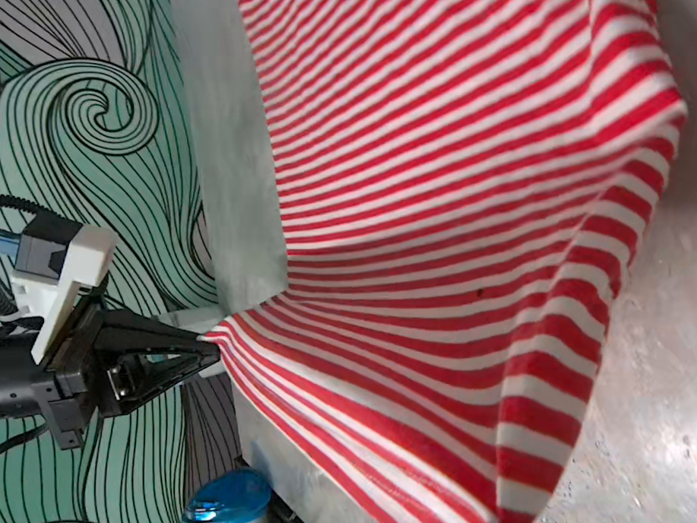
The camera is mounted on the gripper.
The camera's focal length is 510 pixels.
Tell me how far it is between pixel 632,366 and pixel 327,118.
1. 9.1 inches
2. 19.0 inches
-> 1. 9.1 inches
Depth of pixel 139,89 from the viewer?
1. 31.5 inches
2. 56.4 inches
-> 1. 31.5 inches
When you look at this photo, can you tell me which of the two, pixel 507,216 or pixel 648,346, is positioned farther away from the camera that took it?
1. pixel 648,346
2. pixel 507,216
-> 2. pixel 507,216
how much further back is pixel 327,118 compared to pixel 632,366
1. 9.2 inches
2. 6.5 inches
-> 2. 6.5 inches
Which has the larger depth value, pixel 376,117 or pixel 175,461?
1. pixel 175,461
2. pixel 376,117
-> 1. pixel 175,461
